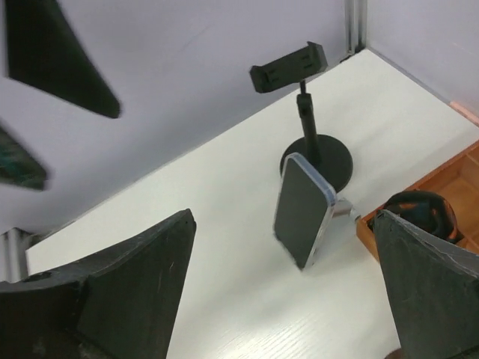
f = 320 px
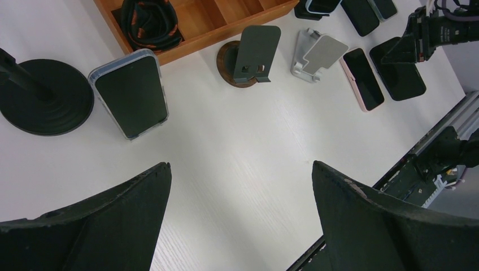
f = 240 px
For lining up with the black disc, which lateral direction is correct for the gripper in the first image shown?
right

